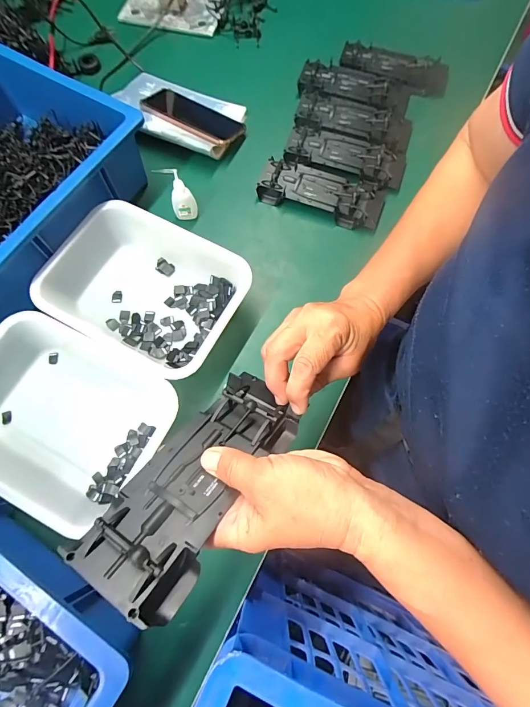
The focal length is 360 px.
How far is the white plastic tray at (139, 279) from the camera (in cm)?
48.9
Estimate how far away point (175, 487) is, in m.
0.246
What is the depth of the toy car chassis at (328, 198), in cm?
56.3
